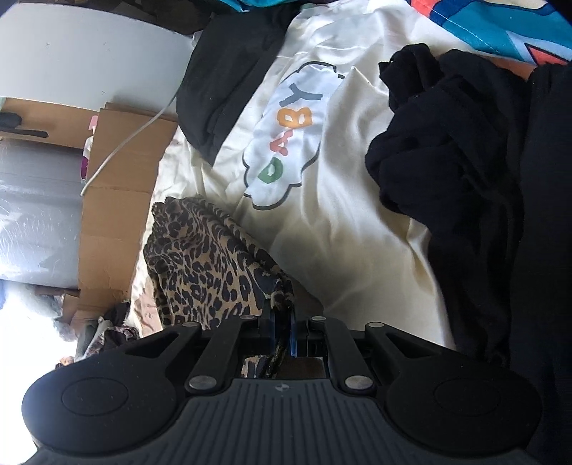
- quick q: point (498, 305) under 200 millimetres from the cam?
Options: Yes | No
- Yes
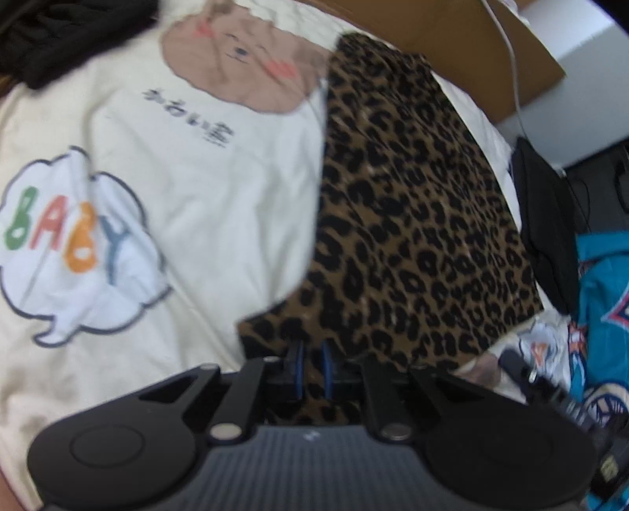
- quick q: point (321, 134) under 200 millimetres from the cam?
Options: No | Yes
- No
